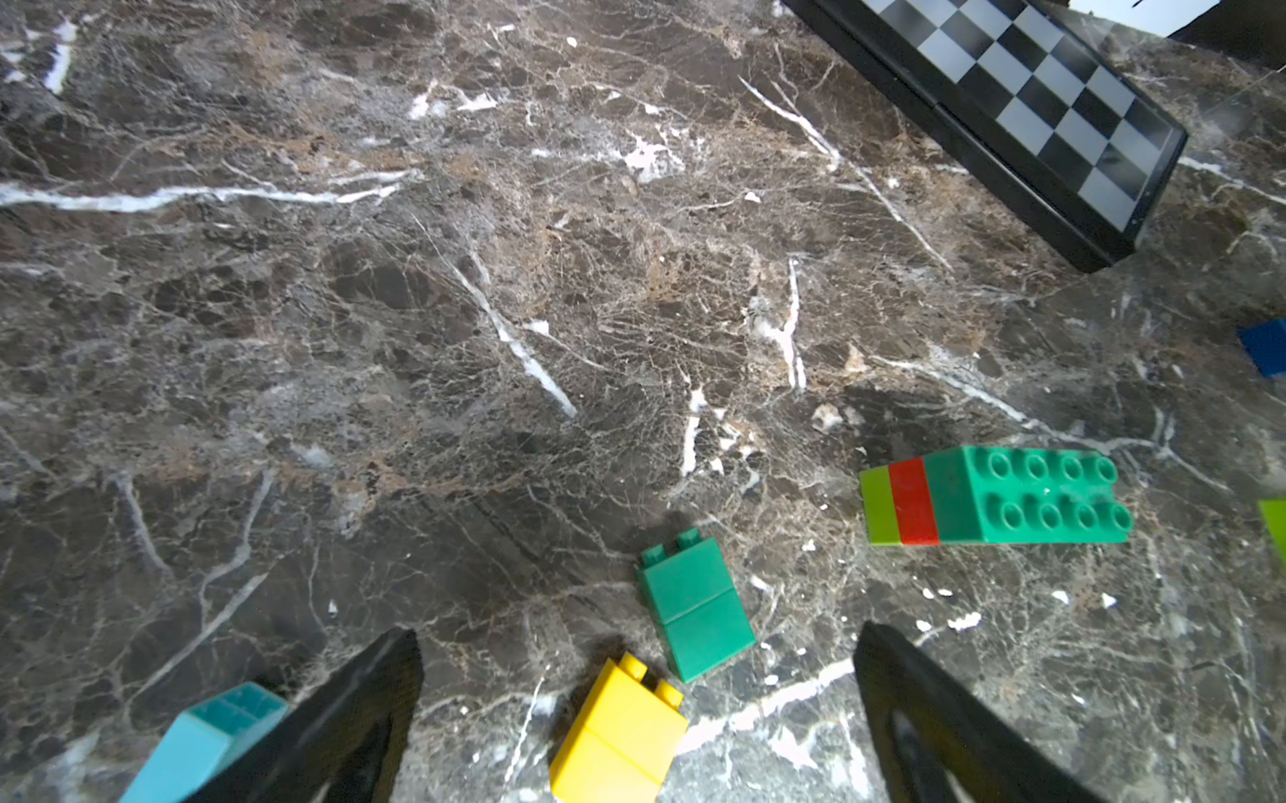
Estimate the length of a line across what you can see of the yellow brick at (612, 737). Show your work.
Actual span ~ 3.5 cm
Endpoints: (575, 717), (669, 768)
Apparent span = sqrt((669 - 575)**2 + (768 - 717)**2) = 107 px
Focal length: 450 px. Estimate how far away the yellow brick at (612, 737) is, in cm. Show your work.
Depth = focal length * actual span / apparent span = 450 * 3.5 / 107 = 14.7 cm
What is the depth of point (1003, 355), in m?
0.257
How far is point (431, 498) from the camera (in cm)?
17.6
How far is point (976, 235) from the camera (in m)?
0.284
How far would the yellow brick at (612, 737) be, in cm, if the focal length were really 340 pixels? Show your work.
Depth = focal length * actual span / apparent span = 340 * 3.5 / 107 = 11.1 cm
